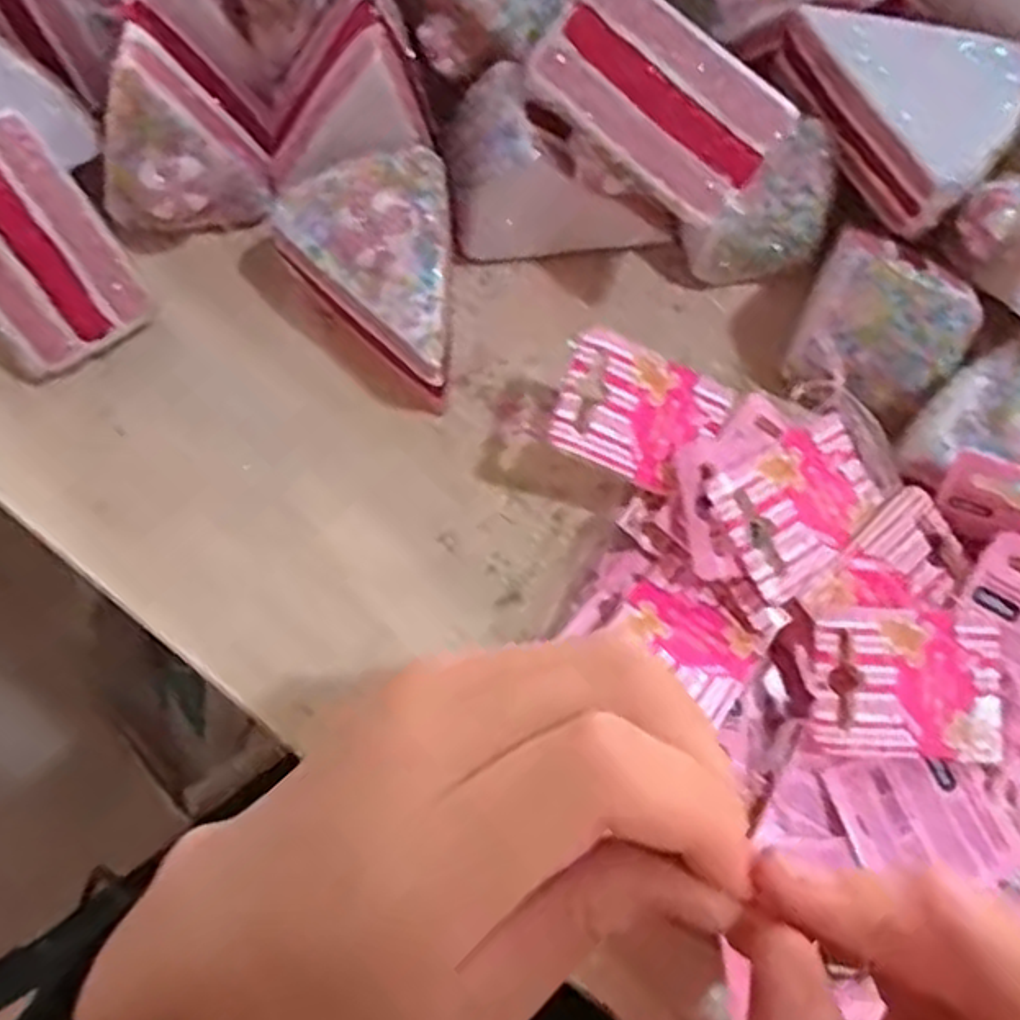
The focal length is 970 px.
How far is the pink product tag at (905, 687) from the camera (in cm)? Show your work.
Edges: (808, 709), (1002, 709)
True size ≈ 6.0 cm
Size in the image = 1002 - 808 = 194 px
Distance = focal length * true size / size in the image = 970 * 6.0 / 194 = 30.0 cm
